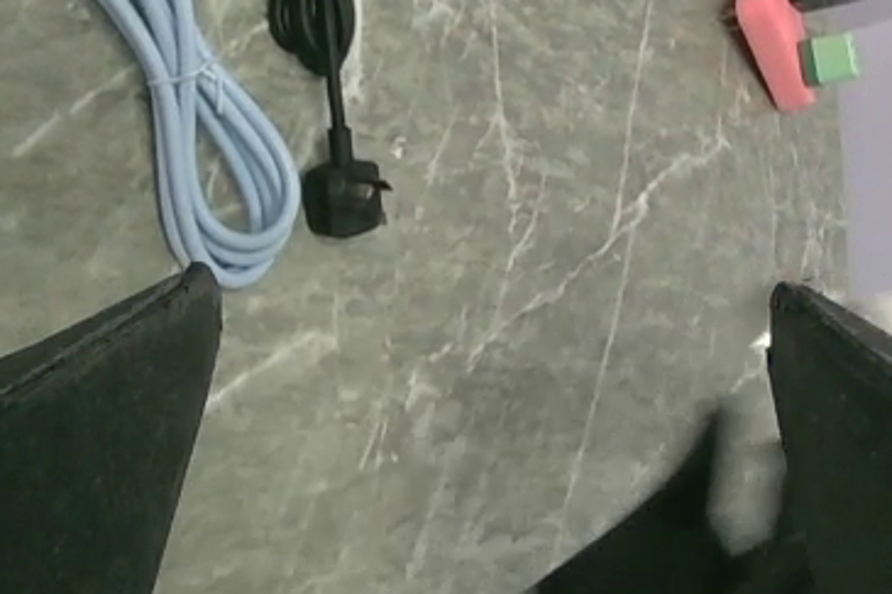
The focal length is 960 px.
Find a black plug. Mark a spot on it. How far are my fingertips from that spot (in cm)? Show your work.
Where the fingertips would meet: pixel (491, 298), depth ≈ 14.9 cm
Black plug: pixel (345, 189), depth ≈ 45.3 cm
Forward = object depth − fingertip depth = 45.3 − 14.9 = 30.4 cm
Right of the fingertips ≈ -8.1 cm
Down from the fingertips ≈ -1.5 cm
Straight-line distance = √(forward² + right² + down²) = √(30.4² + (-8.1)² + (-1.5)²) = 31.5 cm
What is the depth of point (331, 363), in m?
0.46
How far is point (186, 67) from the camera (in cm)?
39.5
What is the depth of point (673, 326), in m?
0.69
